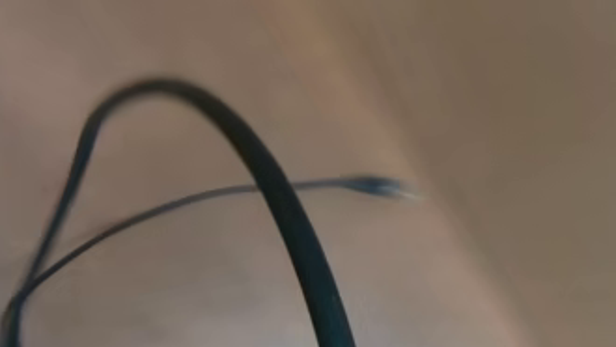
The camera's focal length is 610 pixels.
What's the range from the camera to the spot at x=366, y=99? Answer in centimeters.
52.0 cm from the camera.
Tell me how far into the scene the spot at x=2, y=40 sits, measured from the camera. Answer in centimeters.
Approximately 45.9 cm.
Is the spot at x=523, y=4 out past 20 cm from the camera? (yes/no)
Yes
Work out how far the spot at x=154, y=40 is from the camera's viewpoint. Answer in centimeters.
Around 49.8 cm.
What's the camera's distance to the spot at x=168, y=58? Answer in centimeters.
It's about 49.7 cm away.
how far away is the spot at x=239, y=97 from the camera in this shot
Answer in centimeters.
It's about 50.7 cm away.
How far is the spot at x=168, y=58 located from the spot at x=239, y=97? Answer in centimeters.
Best guess: 6.2 cm.
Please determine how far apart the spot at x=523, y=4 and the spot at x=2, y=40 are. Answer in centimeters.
That's roughly 35.7 cm.
